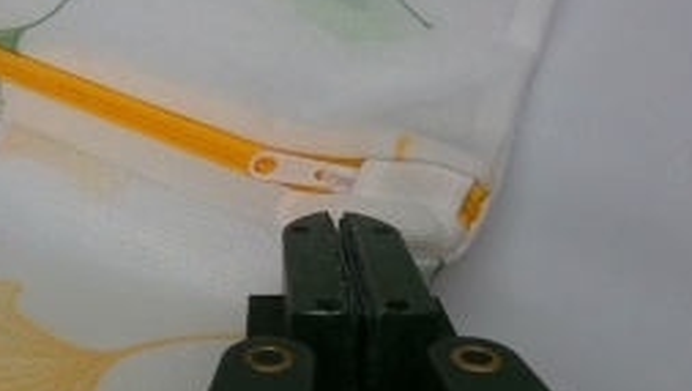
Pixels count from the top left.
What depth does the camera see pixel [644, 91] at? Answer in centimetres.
16.6 centimetres
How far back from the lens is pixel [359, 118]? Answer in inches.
5.8 inches
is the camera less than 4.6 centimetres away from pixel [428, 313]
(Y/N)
N
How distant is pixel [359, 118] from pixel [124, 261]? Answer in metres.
0.067 metres
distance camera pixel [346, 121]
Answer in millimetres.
144 millimetres
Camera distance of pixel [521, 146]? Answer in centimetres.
15.0 centimetres
